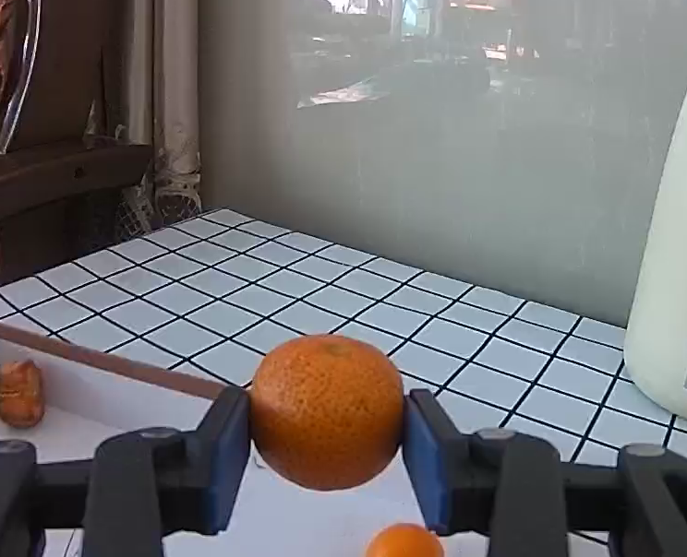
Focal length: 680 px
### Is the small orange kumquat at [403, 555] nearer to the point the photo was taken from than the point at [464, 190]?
Yes

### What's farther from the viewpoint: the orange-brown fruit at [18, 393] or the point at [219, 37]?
The point at [219, 37]

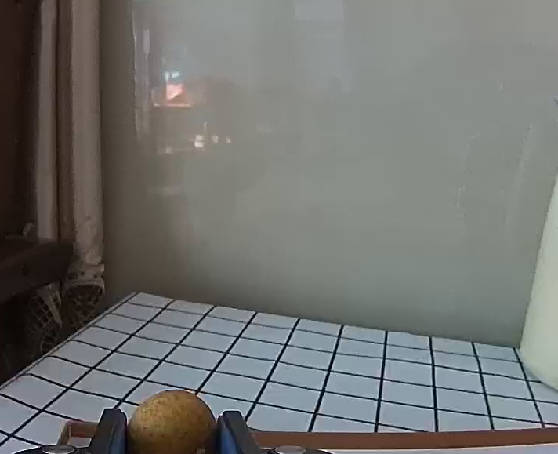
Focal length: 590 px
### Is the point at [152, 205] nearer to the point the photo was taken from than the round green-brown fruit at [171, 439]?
No

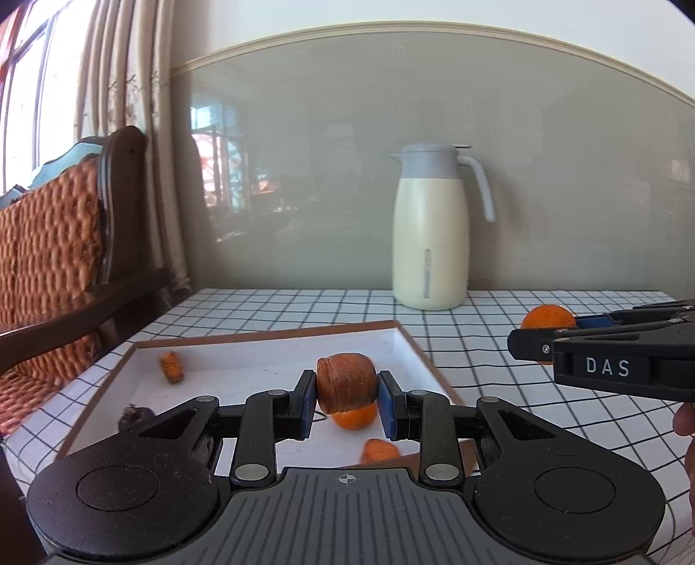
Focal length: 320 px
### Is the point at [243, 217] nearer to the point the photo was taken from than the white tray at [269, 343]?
No

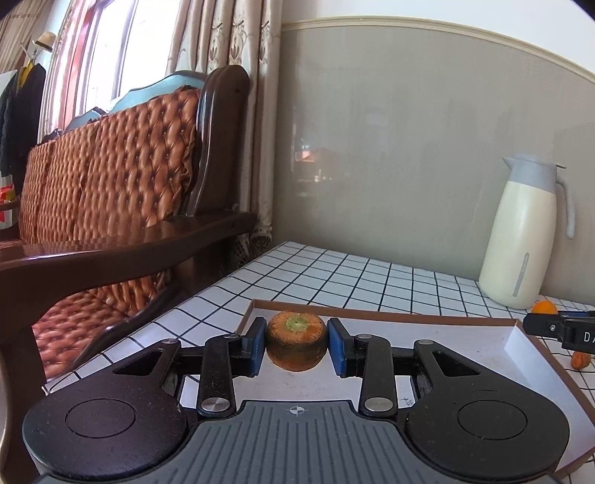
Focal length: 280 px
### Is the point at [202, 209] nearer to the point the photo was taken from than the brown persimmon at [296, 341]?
No

